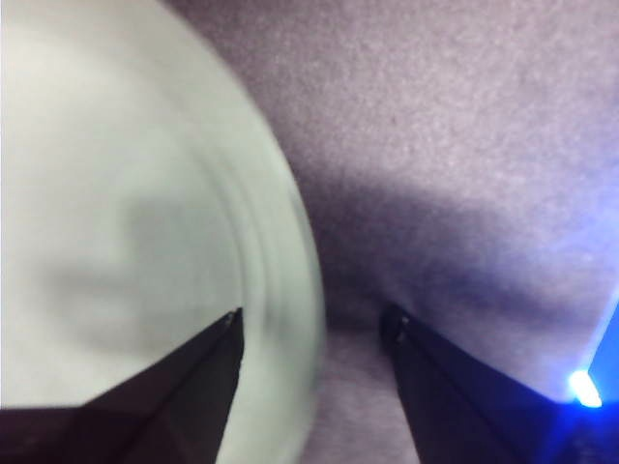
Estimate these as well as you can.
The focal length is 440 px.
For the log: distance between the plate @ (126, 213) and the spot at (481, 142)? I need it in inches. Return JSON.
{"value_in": 4}
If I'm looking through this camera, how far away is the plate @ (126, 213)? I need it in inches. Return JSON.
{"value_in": 5}
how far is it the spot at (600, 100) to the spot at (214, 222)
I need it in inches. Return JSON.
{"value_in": 4}
